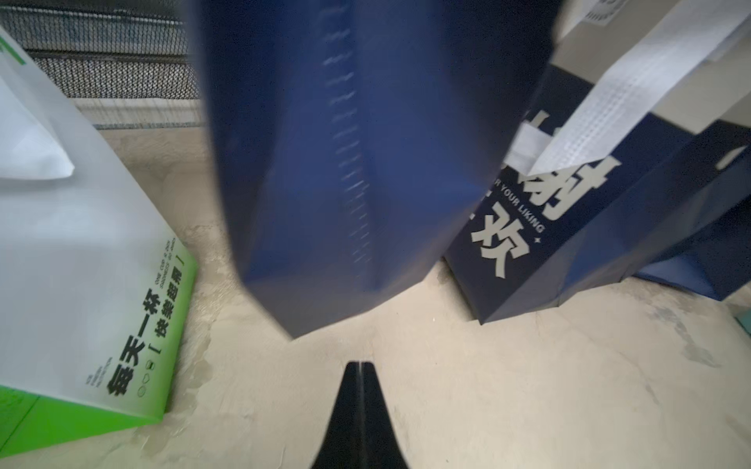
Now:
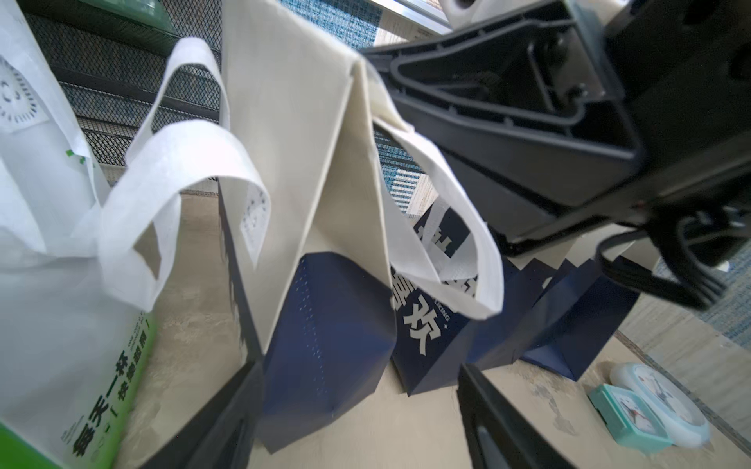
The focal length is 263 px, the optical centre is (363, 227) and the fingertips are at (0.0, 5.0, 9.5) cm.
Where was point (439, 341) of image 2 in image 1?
[526, 260]
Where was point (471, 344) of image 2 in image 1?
[572, 263]
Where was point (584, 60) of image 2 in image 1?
out of view
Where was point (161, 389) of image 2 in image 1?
[210, 322]
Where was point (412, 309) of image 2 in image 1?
[483, 223]
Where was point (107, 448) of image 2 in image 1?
[157, 383]
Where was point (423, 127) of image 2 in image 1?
out of view
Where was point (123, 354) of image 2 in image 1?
[150, 292]
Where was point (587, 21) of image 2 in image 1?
out of view
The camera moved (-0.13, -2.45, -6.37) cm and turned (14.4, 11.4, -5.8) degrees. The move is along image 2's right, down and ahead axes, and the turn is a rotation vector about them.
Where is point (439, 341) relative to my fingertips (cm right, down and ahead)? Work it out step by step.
Match in image 1: (526, 260)
Lens distortion: small
Without the rotation = (526, 260) rotated by (-14.4, -11.4, 5.8) degrees = (462, 338)
Parallax in x = 462 - 439 = 23 px
Pixels from centre = 462 - 363 = 99 px
Depth = (focal length * move right - pixels from centre * move ahead) / parallax = (263 * (-0.13) - 99 * (-6.37)) / 23 = (-34.19 - (-630.63)) / 23 = 596.44 / 23 = 25.9 cm
Right of the camera ~ 7.6 cm
Down from the camera ~ 10.5 cm
From the fingertips = (right, down, depth) - fingertips = (7.6, 10.5, 25.9) - (0.0, 5.0, 9.5) = (7.6, 5.5, 16.4) cm
Between the fingers? no
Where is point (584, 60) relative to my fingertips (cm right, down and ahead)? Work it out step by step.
Match in image 1: out of view, so can't triangulate
Depth by eye ~ 8.1 cm
Right of the camera ~ 6.8 cm
Down from the camera ~ -4.8 cm
From the fingertips = (right, down, depth) - fingertips = (6.8, -4.8, 8.1) - (0.0, 5.0, 9.5) = (6.8, -9.8, -1.4) cm
Between the fingers? no
